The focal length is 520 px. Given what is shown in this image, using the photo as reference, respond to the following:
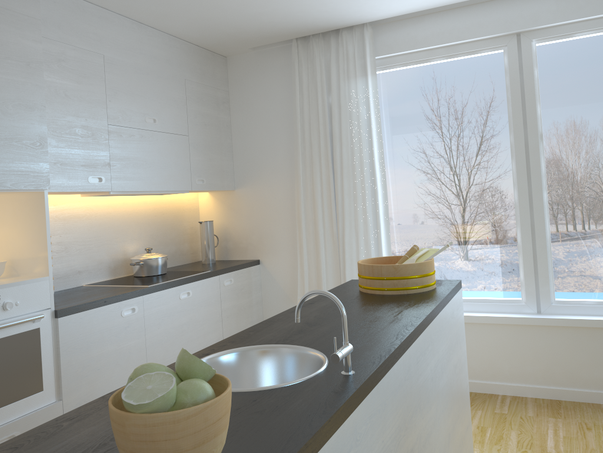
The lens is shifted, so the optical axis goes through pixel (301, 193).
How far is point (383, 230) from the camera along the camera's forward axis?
3867mm

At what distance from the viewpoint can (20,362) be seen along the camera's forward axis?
7.92 ft

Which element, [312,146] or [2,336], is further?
[312,146]

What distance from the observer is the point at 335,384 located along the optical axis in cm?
127

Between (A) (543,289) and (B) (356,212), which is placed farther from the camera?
(B) (356,212)

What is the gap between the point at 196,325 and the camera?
11.7 ft

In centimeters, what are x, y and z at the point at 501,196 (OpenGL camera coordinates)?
(140, -2, -366)

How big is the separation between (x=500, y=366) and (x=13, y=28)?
3.55 meters

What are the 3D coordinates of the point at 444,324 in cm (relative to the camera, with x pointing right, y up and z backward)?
(61, -56, -222)

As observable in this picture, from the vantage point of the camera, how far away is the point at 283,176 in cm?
429

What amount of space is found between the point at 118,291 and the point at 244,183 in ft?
5.37

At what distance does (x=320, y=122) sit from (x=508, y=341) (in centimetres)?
207

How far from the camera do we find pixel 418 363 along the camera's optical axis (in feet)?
5.85

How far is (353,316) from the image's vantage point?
2011mm

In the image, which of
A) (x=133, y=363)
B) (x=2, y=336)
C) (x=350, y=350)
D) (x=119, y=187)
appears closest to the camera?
(x=350, y=350)

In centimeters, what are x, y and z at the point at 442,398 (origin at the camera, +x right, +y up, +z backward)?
(56, -82, -209)

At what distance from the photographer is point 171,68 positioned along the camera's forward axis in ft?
12.6

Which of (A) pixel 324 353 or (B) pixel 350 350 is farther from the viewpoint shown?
(A) pixel 324 353

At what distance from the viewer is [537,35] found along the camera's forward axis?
3515 millimetres

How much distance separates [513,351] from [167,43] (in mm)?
3265

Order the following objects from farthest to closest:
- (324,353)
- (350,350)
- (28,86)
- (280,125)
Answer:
(280,125) → (28,86) → (324,353) → (350,350)

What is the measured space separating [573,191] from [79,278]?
3.32 m

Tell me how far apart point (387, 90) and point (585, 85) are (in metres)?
1.34
